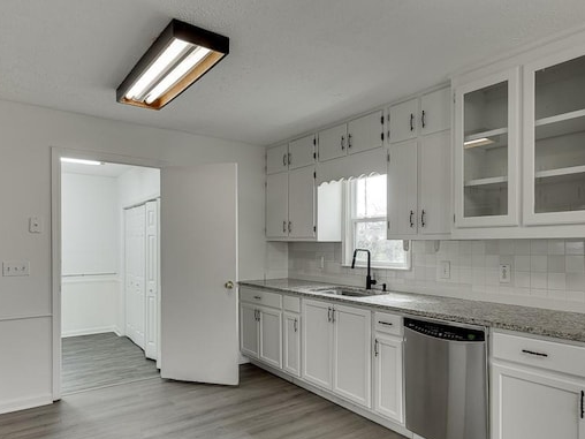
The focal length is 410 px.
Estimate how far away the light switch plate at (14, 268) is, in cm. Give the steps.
Endpoints: (2, 269), (29, 269)
Real size ≈ 21.5 cm
Size in the image = 29 − 2 = 27 px
Distance from the camera = focal length × real size ÷ size in the image = 410 × 21.5 ÷ 27 = 326.5 cm
